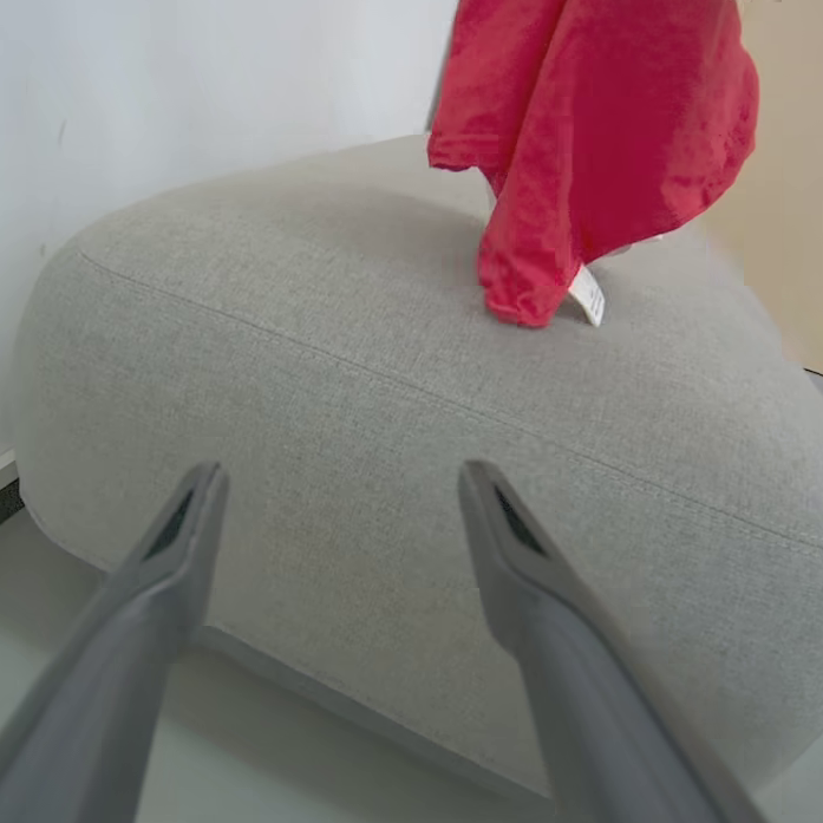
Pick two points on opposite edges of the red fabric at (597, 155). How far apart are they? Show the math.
Actual size ~ 17.4 cm
Edges: (429, 155), (748, 155)
Size in pixels = 748 - 429 = 319 px
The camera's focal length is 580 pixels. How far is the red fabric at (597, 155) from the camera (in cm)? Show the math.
Depth = focal length * actual size / size in pixels = 580 * 17.4 / 319 = 31.6 cm
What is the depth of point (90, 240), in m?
0.373
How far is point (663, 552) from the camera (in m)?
0.281
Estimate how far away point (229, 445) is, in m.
0.332
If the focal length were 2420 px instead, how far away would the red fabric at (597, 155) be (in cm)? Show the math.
Depth = focal length * actual size / size in pixels = 2420 * 17.4 / 319 = 132.0 cm
